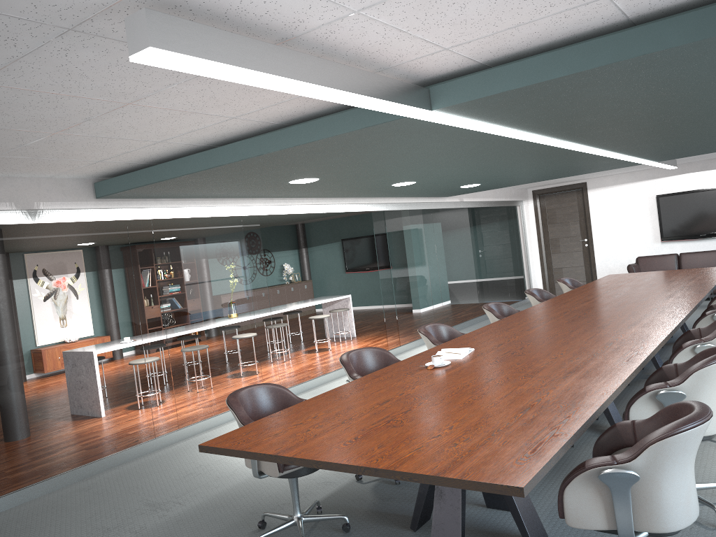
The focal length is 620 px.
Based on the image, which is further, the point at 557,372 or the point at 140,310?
the point at 140,310

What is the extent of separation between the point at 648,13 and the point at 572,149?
2912 millimetres

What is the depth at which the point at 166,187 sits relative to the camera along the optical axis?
4.48 meters

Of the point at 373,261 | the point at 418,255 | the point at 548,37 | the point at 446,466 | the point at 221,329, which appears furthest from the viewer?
the point at 373,261

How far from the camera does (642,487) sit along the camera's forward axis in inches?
78.0

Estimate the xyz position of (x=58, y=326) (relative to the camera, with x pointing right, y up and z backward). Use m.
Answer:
(-2.16, -0.42, -4.47)

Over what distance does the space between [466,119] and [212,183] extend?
211 cm

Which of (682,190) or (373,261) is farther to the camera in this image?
(373,261)

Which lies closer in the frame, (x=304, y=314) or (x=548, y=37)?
(x=548, y=37)

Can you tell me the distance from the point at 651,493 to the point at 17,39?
96.5 inches

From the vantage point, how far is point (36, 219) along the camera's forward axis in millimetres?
4382

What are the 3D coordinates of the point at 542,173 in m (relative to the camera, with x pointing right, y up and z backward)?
(2.16, 1.11, -7.24)

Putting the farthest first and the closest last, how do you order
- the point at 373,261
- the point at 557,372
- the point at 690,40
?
the point at 373,261
the point at 557,372
the point at 690,40

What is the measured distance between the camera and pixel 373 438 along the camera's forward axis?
7.64 feet

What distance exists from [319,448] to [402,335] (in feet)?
19.5

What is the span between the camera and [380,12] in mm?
2069

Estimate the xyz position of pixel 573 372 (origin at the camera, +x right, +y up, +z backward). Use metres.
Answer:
(1.03, -0.50, -2.97)

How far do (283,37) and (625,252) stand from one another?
10364 mm

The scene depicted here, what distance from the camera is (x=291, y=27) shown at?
2108 mm

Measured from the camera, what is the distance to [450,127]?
3.48 m

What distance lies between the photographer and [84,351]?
4.61 metres

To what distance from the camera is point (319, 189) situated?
598cm

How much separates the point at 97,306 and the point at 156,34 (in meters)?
3.47
